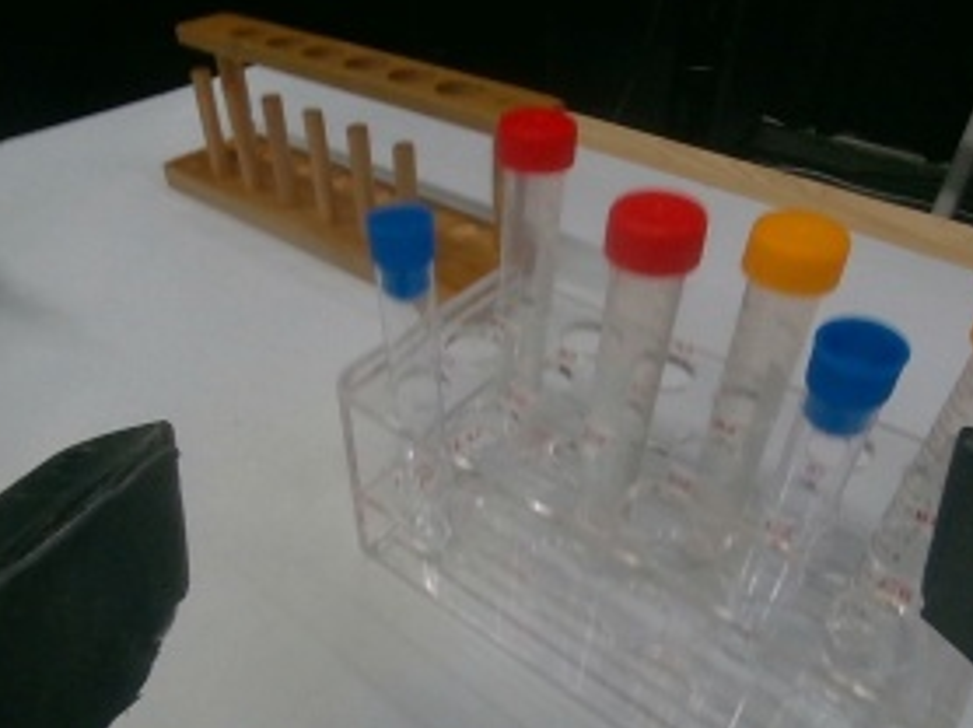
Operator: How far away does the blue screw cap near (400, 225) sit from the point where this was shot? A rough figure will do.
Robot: Approx. 17 cm
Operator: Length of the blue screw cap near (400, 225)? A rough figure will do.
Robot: Approx. 2 cm
